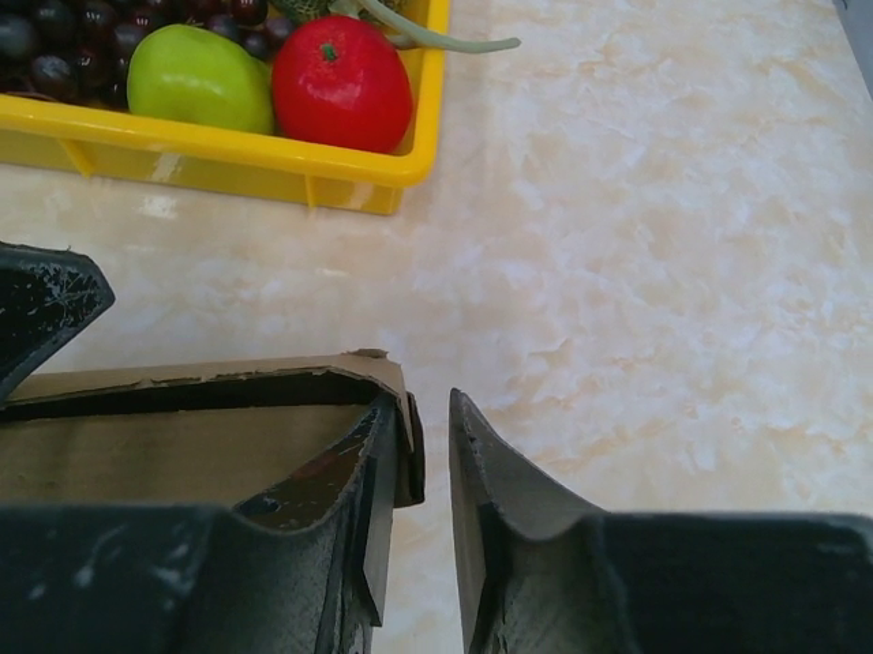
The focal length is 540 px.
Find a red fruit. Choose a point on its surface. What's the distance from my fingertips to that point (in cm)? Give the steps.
Where the fingertips would meet: at (423, 404), depth ≈ 14.9 cm
Red fruit: at (341, 82), depth ≈ 26.8 cm
Forward = object depth - fingertip depth = 26.8 - 14.9 = 11.9 cm
Right of the fingertips ≈ -4.4 cm
Down from the fingertips ≈ -14.6 cm
Total distance = sqrt(forward^2 + right^2 + down^2) = sqrt(11.9^2 + (-4.4)^2 + (-14.6)^2) = 19.3 cm
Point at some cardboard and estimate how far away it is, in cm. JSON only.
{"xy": [210, 432], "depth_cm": 13.3}
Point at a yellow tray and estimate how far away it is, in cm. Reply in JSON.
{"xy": [89, 142], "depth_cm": 26.7}
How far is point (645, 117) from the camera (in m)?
0.382
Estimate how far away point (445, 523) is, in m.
0.267
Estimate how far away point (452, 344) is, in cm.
30.1
